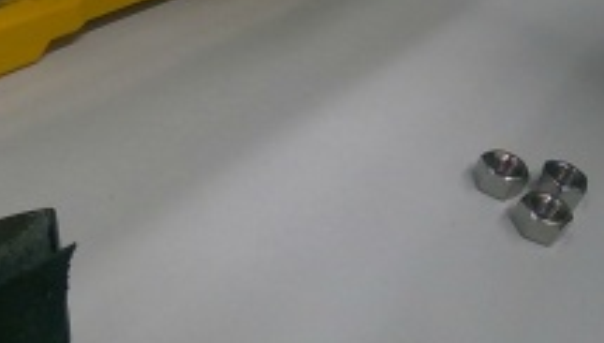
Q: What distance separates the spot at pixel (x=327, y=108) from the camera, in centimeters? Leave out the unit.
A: 30.6
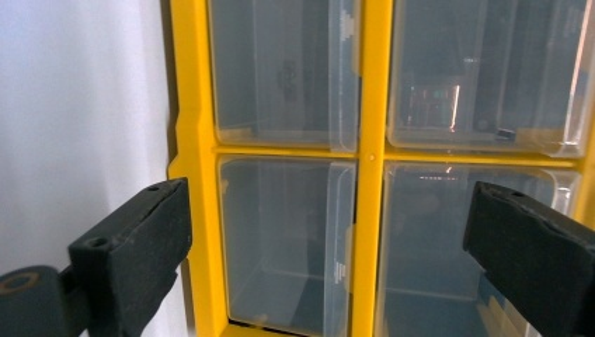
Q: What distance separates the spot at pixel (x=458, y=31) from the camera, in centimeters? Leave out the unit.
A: 13.6
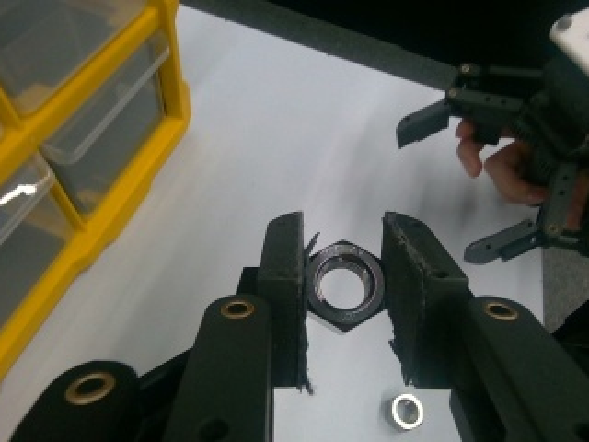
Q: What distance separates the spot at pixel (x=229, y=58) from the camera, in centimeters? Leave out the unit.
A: 42.0
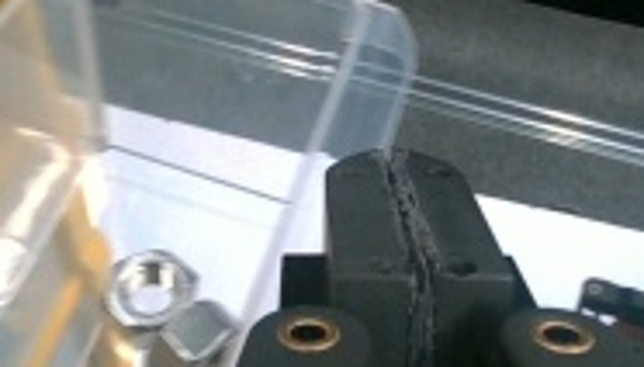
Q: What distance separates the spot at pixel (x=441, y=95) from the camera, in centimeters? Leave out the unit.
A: 148.1
